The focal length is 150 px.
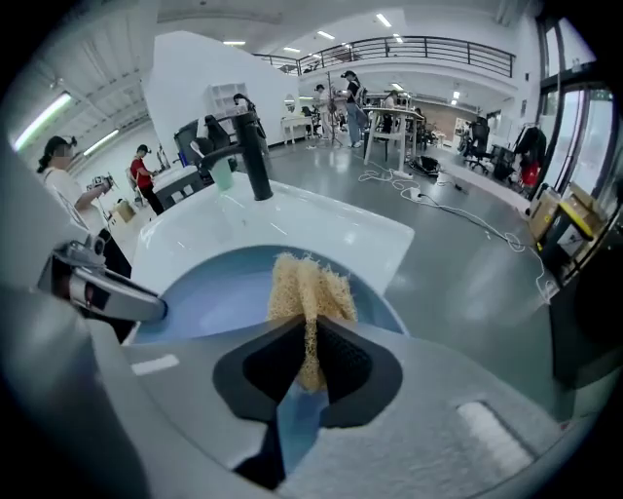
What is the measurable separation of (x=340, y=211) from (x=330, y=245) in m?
0.072

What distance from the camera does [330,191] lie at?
4.644ft

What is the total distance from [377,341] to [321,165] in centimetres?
231.3

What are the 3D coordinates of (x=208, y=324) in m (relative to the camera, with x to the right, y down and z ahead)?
(-0.108, 0.083, 0.127)

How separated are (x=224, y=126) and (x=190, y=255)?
88.44 inches

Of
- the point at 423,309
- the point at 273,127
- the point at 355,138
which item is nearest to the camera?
the point at 423,309

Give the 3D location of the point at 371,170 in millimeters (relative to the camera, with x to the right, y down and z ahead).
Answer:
(758, -950, 1657)

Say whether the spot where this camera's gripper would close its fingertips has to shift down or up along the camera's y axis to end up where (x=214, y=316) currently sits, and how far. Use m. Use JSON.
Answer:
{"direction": "down", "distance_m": 0.022}

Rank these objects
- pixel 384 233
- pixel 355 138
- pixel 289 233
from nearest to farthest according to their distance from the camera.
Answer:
1. pixel 384 233
2. pixel 289 233
3. pixel 355 138

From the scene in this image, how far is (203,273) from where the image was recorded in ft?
0.467

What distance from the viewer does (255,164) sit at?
26.1 cm

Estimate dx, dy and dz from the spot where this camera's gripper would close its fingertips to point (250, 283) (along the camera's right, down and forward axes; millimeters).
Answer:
(-57, -13, 42)

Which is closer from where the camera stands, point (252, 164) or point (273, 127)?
point (252, 164)

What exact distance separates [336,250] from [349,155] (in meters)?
2.606

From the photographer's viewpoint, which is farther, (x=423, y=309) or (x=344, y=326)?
(x=423, y=309)

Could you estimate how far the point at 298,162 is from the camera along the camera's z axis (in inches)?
90.29

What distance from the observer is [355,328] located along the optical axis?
0.268 ft

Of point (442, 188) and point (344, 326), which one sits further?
point (442, 188)

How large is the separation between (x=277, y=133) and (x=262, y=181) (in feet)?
14.613

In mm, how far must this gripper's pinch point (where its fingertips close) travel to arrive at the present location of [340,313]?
32

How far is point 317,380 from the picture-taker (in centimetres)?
9.5

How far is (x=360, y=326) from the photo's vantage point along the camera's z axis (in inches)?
3.32

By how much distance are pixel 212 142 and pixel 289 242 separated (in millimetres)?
2416

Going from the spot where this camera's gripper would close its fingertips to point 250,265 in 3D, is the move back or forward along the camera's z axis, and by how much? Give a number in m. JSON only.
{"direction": "forward", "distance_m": 0.044}

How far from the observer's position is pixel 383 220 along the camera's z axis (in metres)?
0.204

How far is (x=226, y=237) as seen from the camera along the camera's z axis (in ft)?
0.814

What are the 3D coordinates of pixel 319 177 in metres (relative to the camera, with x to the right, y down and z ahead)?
(0.107, -0.825, 1.696)
